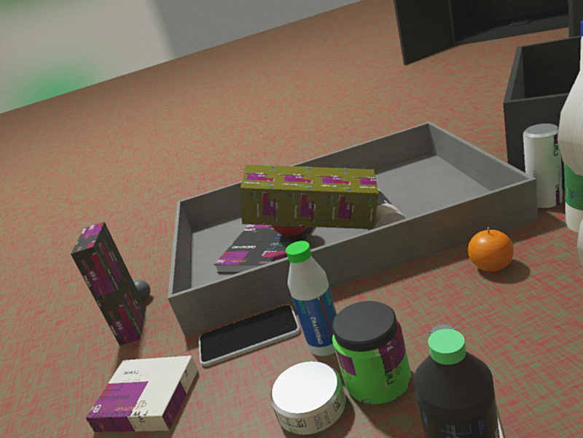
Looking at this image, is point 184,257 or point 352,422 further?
point 184,257

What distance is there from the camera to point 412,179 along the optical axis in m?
1.07

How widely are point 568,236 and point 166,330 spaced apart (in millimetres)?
646

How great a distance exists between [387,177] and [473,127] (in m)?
0.31

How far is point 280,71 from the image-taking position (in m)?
2.67

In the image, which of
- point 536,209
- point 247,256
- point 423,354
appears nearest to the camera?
point 423,354

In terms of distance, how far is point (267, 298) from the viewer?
31.18 inches

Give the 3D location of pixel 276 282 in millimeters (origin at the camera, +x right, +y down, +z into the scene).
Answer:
(-23, 98, 783)

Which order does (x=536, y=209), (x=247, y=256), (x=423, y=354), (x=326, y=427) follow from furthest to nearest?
1. (x=247, y=256)
2. (x=536, y=209)
3. (x=423, y=354)
4. (x=326, y=427)

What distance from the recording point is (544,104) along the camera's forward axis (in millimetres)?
822

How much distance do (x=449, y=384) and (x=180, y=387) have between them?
37.5 centimetres

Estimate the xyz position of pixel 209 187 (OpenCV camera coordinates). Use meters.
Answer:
(-0.223, -0.084, 1.370)

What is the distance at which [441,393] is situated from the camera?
1.409ft

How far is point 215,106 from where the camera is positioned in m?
2.31

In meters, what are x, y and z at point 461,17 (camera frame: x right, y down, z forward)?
(0.739, -0.872, 2.185)

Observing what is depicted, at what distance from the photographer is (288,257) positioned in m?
0.62

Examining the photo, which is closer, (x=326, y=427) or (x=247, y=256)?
(x=326, y=427)

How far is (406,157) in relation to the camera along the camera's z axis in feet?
3.83

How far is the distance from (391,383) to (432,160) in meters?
0.68

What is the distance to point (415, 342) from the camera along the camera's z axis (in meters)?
0.65

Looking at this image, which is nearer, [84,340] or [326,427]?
[326,427]

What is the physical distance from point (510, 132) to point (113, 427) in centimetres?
76.8

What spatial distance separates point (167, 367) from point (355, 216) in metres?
0.37
